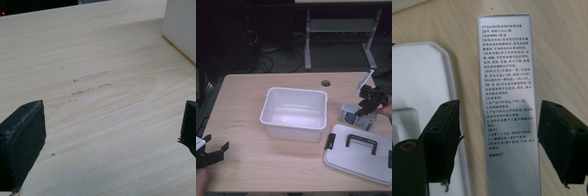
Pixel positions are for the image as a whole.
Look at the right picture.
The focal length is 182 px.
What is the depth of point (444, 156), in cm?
7.2
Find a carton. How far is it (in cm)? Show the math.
Location: (509, 108)
Edges: (482, 108), (536, 106)
Span in pixels = √((536 - 482)² + (108 - 106)²) = 54 px
Real span ≈ 3.5 cm
Depth = focal length × real span / span in pixels = 182 × 3.5 / 54 = 11.8 cm
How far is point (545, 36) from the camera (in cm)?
20.8
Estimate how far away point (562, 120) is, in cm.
7.7
